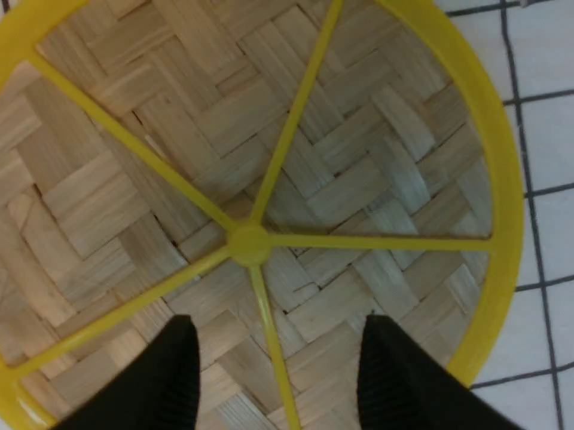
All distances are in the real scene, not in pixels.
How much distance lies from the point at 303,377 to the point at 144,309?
0.066 m

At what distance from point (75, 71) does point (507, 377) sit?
0.215 metres

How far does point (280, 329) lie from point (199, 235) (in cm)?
4.8

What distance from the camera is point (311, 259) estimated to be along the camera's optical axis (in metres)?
0.200

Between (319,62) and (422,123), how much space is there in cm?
4.5

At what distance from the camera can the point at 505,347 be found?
23.7cm

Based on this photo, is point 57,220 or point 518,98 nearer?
point 57,220

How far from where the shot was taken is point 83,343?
192 millimetres

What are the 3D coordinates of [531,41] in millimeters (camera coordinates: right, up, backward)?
(101, 71, -227)

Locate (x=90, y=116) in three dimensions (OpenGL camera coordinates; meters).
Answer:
(-0.069, 0.035, -0.189)

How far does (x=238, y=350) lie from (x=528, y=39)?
6.76 inches

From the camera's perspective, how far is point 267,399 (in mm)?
205

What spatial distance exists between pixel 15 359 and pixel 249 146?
0.374ft

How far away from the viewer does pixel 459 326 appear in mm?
217

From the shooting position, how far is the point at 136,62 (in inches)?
7.42

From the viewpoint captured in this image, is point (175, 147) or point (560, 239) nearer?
point (175, 147)

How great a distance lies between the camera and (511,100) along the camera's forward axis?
228 mm

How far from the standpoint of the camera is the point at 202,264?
7.49 inches

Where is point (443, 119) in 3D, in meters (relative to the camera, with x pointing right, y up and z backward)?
(0.060, 0.037, -0.210)

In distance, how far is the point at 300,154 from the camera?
19.7 cm
